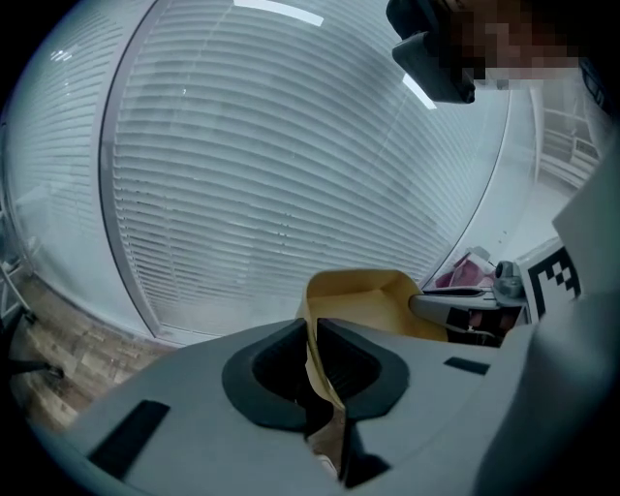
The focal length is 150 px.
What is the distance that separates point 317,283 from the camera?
0.474ft

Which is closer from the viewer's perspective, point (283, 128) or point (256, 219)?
point (283, 128)

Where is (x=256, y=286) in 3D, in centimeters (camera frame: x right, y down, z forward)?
(-14.3, 10.5, 37.4)

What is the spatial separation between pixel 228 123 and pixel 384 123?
28.6cm

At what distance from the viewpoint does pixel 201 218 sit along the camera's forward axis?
24.9cm

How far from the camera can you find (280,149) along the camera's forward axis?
0.219 metres

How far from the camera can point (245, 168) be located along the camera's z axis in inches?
8.74

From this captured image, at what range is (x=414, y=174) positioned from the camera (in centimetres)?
29.1

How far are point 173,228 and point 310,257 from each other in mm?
319

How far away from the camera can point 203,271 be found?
1.023 ft

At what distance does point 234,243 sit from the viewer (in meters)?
0.296

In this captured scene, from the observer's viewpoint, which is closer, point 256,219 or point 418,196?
point 256,219

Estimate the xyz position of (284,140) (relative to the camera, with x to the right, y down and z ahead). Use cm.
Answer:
(-4.2, -17.9, 21.2)

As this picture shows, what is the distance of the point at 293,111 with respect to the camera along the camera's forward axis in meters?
0.189

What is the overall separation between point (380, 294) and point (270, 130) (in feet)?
0.977

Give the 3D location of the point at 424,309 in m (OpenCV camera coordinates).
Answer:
(0.132, 0.072, 0.135)

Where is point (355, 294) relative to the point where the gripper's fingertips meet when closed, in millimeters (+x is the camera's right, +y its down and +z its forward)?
(47, 3, 58)

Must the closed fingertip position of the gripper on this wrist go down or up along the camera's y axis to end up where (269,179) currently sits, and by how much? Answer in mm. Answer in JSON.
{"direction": "up", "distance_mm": 175}

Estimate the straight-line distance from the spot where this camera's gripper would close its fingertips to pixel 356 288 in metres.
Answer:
0.073

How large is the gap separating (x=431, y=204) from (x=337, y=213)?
12.31 inches

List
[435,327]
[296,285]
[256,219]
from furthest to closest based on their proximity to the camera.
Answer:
1. [296,285]
2. [256,219]
3. [435,327]

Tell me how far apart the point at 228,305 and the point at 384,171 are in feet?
1.776

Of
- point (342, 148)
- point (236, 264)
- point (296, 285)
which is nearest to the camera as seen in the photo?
point (342, 148)

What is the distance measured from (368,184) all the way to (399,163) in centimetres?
9.4

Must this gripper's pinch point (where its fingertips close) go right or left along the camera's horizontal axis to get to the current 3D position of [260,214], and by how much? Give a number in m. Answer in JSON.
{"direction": "left", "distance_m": 0.105}

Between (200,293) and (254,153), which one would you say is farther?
(200,293)

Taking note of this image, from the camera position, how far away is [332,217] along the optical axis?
0.315 meters
